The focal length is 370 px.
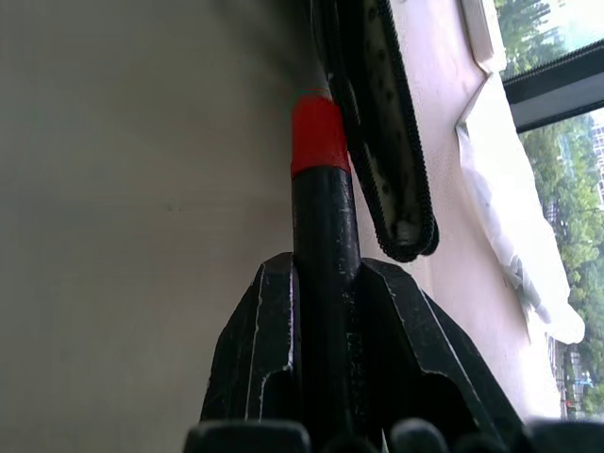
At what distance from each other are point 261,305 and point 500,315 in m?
0.36

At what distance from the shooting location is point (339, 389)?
6.7 cm

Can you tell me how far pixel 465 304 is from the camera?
0.30 m

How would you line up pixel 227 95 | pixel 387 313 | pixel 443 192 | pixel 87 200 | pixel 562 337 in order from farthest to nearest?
1. pixel 562 337
2. pixel 443 192
3. pixel 227 95
4. pixel 87 200
5. pixel 387 313

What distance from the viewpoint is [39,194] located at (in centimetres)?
9.4

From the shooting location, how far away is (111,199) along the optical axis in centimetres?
10.7

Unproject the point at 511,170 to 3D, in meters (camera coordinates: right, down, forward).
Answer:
(0.207, -0.054, 0.358)

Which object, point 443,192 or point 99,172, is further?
point 443,192

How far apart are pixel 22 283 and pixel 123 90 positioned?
0.216 feet

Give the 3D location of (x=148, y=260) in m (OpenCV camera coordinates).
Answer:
(-0.045, 0.011, 0.111)

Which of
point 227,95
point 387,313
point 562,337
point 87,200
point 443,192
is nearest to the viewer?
point 387,313

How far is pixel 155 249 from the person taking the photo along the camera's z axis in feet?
0.37

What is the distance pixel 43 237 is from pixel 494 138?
0.39 metres

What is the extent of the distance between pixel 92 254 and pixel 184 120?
0.06 m

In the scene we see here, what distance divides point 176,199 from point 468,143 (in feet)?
1.03

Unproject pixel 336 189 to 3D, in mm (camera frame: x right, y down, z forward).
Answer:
(10, -10, 98)

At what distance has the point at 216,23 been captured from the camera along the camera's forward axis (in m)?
0.16

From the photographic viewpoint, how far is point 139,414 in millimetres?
99

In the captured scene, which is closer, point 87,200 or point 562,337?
point 87,200

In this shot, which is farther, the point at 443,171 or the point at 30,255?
the point at 443,171

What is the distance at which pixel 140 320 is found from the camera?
105mm

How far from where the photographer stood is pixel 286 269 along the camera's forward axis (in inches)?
3.22

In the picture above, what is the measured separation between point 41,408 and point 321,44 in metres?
0.14
